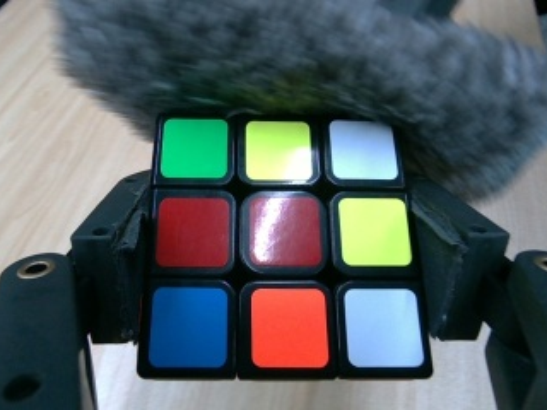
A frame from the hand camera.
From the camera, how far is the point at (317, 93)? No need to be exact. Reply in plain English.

It's 0.10 meters away.

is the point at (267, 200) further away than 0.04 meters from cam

Yep

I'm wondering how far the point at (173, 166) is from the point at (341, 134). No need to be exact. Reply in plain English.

It's about 0.04 meters.

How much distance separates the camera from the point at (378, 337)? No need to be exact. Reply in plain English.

0.08 meters, roughly.

